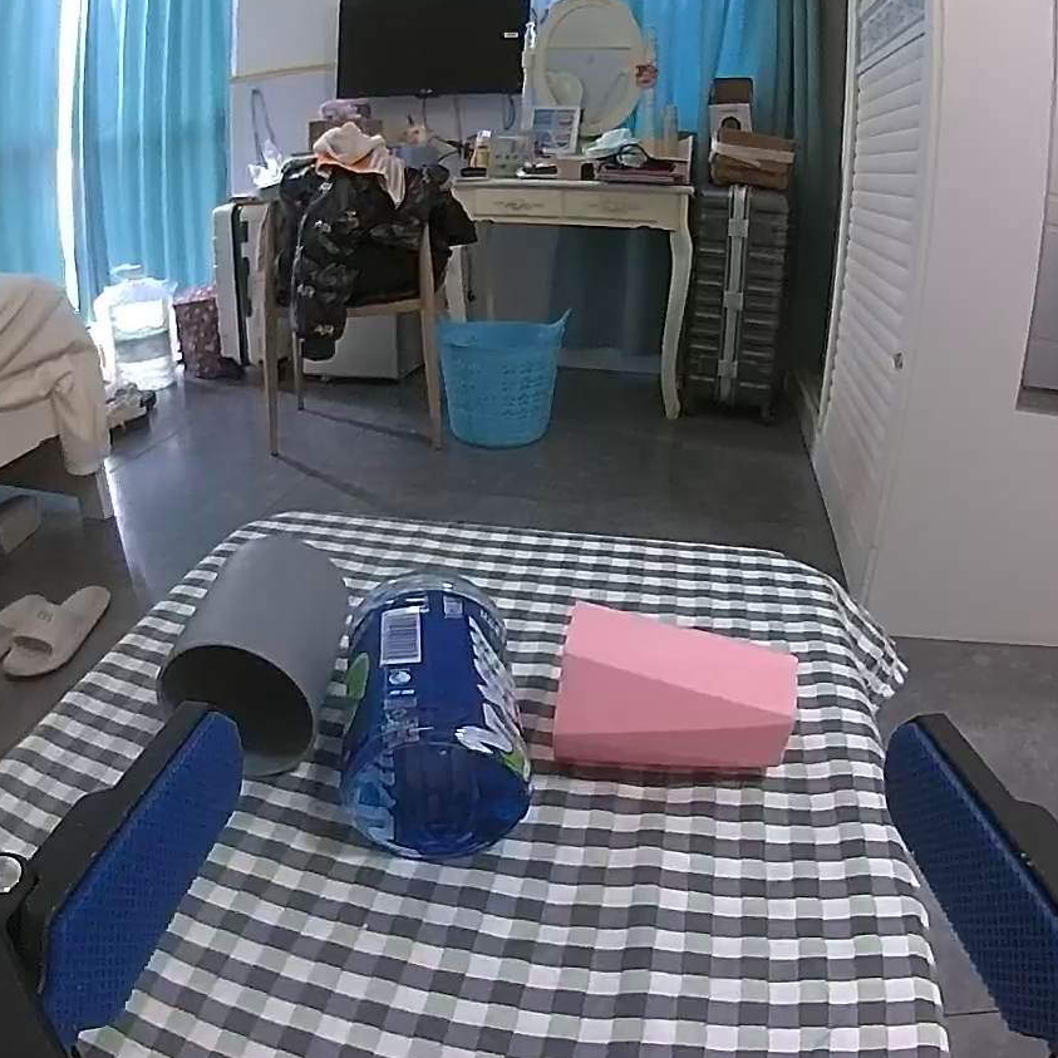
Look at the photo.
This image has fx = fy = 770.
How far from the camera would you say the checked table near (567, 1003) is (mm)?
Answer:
212 millimeters
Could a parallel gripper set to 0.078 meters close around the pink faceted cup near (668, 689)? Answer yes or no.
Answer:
yes
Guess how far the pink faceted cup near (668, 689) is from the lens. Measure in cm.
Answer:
29.7 centimeters
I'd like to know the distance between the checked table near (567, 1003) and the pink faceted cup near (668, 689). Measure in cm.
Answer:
12.9 centimeters
